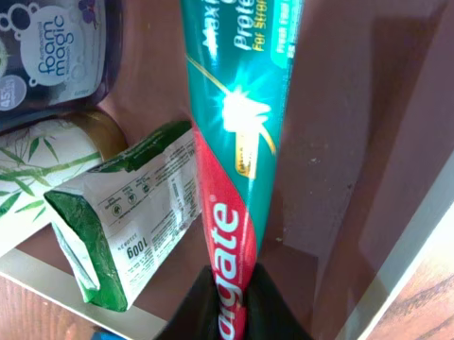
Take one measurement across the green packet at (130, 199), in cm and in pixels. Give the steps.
Real size ≈ 5.0 cm
Opposite edges: (108, 161), (164, 259)
Size in the image = sqrt((164 - 108)^2 + (259 - 161)^2) = 113 px
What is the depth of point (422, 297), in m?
0.174
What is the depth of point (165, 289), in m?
0.146
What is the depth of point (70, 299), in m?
0.133
